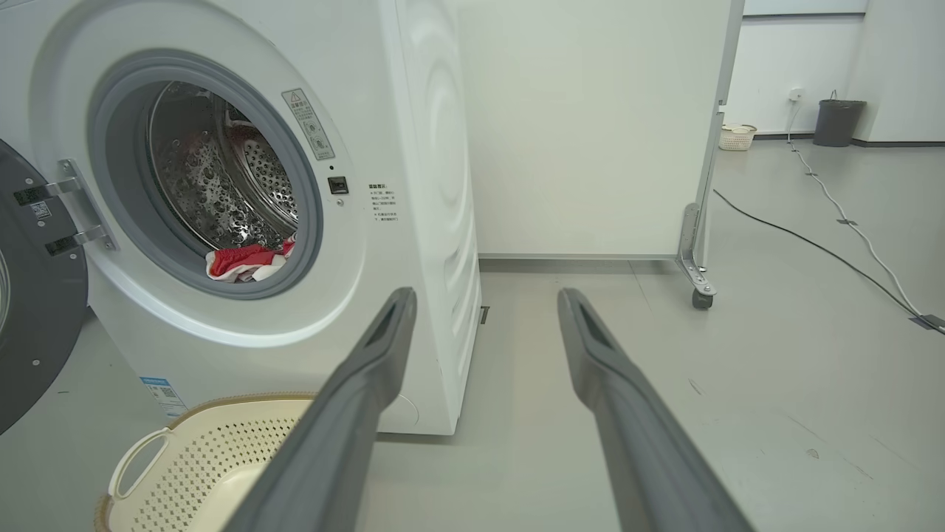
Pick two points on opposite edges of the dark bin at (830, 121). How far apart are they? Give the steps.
Actual size ≈ 25.0 cm
Opposite edges: (817, 119), (856, 125)
Size in pixels = sqrt((856 - 817)^2 + (125 - 119)^2) = 39 px
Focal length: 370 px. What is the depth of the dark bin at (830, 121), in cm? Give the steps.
Depth = focal length * actual size / size in pixels = 370 * 25.0 / 39 = 237.2 cm
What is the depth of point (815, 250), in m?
1.205
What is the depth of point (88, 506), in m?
0.600
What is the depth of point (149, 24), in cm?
37.8
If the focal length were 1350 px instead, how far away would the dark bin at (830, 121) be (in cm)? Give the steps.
Depth = focal length * actual size / size in pixels = 1350 * 25.0 / 39 = 865.4 cm
